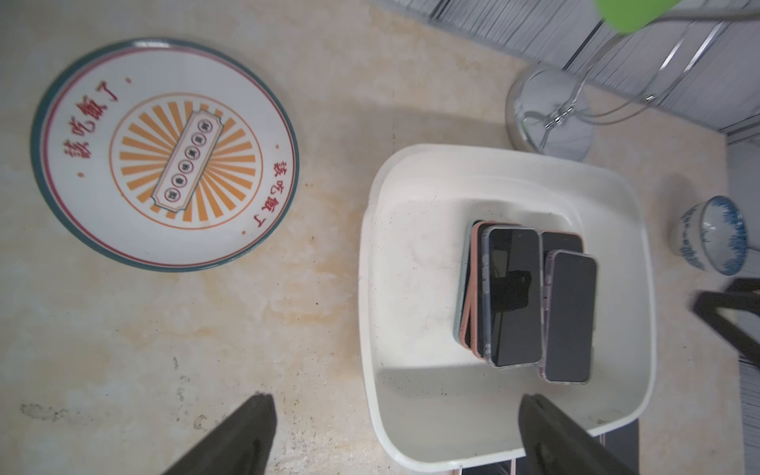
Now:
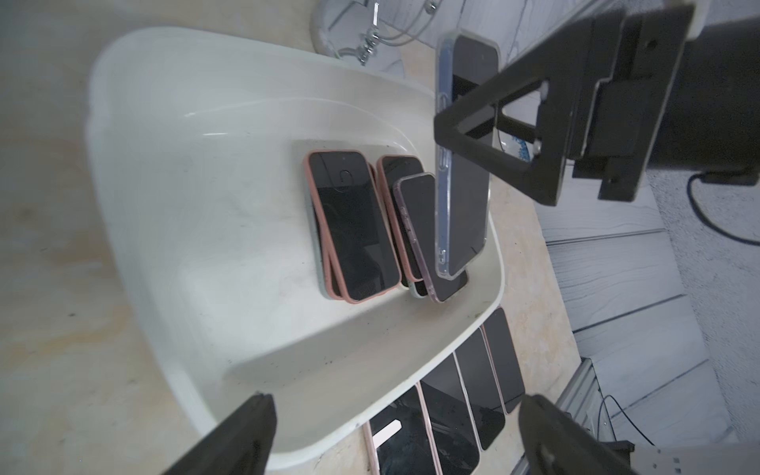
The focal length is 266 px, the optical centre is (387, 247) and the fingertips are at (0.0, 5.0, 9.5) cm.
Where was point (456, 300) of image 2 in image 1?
[580, 391]
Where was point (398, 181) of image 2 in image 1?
[554, 251]
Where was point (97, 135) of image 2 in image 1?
[367, 221]
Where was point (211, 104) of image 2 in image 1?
[420, 181]
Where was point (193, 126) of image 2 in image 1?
[403, 194]
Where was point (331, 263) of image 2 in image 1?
[469, 318]
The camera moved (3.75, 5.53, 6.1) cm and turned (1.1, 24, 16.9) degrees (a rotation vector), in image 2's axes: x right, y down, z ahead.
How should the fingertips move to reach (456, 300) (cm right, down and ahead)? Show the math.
Same point in image 1: (580, 391)
Lens distortion: small, but non-square pixels can throw off triangulation
Estimated depth: about 34.2 cm
Right of the camera: about 8.9 cm
Down from the camera: about 6.3 cm
From the fingertips = (right, down, depth) - fingertips = (8.9, 6.3, 34.2) - (0.0, 5.0, 9.5) = (8.9, 1.3, 24.7) cm
Between the fingers? no
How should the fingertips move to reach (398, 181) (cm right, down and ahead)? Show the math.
Same point in image 1: (554, 251)
Lens distortion: small, but non-square pixels can throw off triangulation
Estimated depth: about 30.9 cm
Right of the camera: about 1.3 cm
Down from the camera: about -7.2 cm
From the fingertips = (right, down, depth) - fingertips = (1.3, -7.2, 30.9) - (0.0, 5.0, 9.5) = (1.3, -12.2, 21.4) cm
Between the fingers? no
